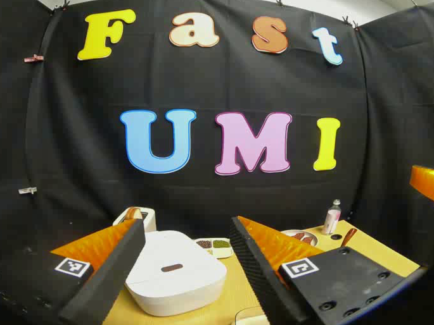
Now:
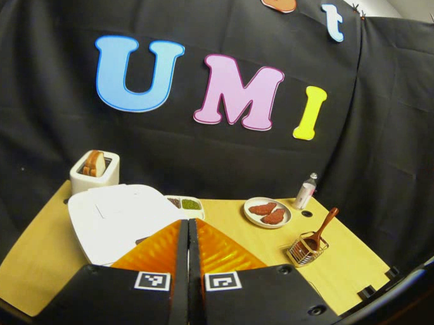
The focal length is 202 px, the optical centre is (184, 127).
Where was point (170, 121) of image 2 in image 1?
[195, 176]
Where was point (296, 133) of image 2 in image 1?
[316, 166]
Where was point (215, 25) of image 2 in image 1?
[217, 84]
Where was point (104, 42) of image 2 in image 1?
[127, 117]
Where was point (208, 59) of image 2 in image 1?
[218, 118]
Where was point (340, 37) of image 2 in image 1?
[339, 59]
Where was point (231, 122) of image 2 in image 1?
[250, 170]
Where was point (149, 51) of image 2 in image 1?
[166, 120]
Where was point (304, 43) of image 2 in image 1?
[304, 78]
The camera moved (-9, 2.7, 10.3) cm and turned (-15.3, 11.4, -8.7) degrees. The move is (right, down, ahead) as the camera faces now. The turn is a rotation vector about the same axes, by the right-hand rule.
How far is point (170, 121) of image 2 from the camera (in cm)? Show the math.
In image 1: (195, 176)
Lens distortion: too large to triangulate
Depth by eye ≈ 76.3 cm
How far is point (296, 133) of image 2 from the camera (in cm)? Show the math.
In image 1: (316, 166)
Lens distortion: too large to triangulate
Depth by eye ≈ 87.1 cm
